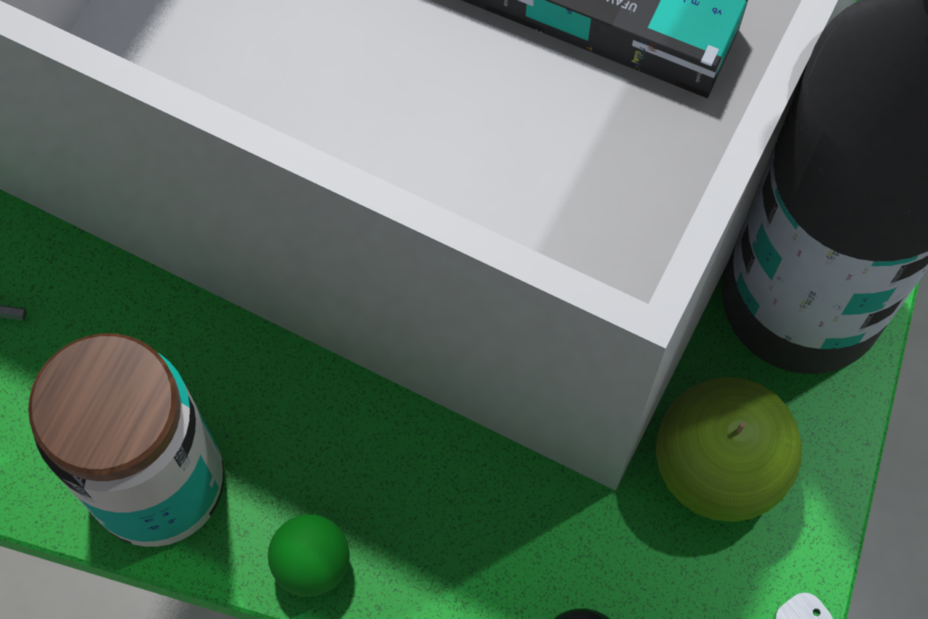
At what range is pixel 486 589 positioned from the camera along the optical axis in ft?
2.660

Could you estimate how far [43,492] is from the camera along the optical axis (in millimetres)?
828

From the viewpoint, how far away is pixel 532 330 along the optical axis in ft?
2.222

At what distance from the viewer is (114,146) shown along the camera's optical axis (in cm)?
72.8

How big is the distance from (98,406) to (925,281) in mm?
1125

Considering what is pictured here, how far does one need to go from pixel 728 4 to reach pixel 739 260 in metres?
0.159

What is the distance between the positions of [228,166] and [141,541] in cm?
22.2

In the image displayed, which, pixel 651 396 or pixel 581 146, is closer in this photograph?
pixel 651 396

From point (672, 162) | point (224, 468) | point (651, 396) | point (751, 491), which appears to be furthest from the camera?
point (672, 162)

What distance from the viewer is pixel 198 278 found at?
2.804ft

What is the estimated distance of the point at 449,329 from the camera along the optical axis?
28.65 inches

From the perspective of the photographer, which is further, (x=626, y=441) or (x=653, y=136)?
(x=653, y=136)

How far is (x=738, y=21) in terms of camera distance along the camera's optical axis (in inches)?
34.76

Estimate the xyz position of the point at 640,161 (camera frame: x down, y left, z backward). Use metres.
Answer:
(-0.081, -0.096, -0.890)

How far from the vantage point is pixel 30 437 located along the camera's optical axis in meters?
0.838

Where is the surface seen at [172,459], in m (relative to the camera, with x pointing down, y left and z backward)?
(0.066, 0.128, -0.715)

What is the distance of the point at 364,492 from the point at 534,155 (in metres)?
0.208

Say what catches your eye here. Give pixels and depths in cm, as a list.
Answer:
- jar (127, 438): 69.6 cm
